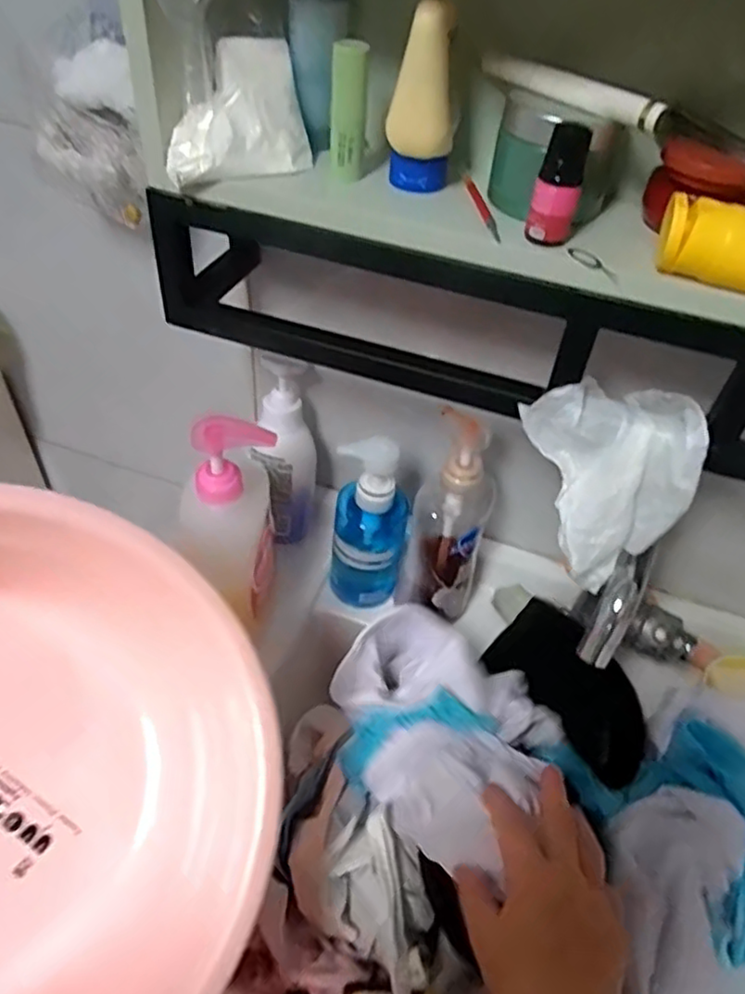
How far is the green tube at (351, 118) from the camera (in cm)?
40.2
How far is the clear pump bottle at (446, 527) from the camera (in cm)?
59.0
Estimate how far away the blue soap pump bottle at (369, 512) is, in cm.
62.4
